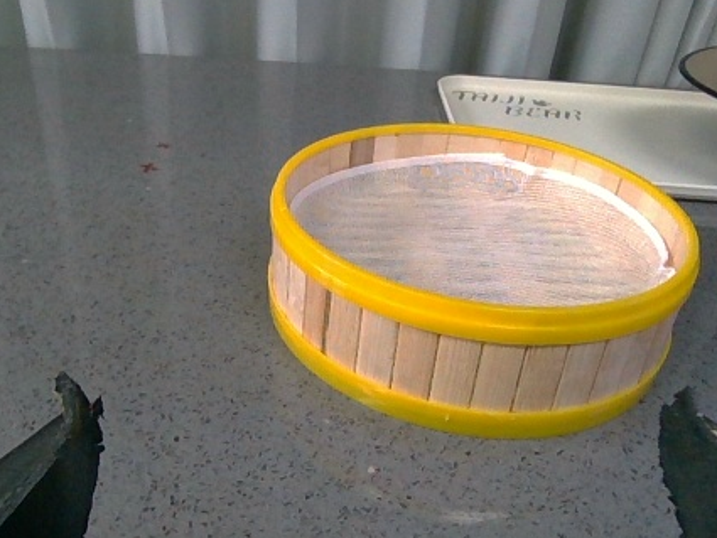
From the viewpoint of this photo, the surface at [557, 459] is 29.6 cm away.
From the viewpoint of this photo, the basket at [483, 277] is 36.9 cm away.
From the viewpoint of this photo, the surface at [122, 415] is 29.3 cm away.
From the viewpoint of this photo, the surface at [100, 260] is 40.1 cm away.
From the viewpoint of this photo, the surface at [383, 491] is 27.1 cm away.
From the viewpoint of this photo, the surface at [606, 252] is 40.5 cm away.
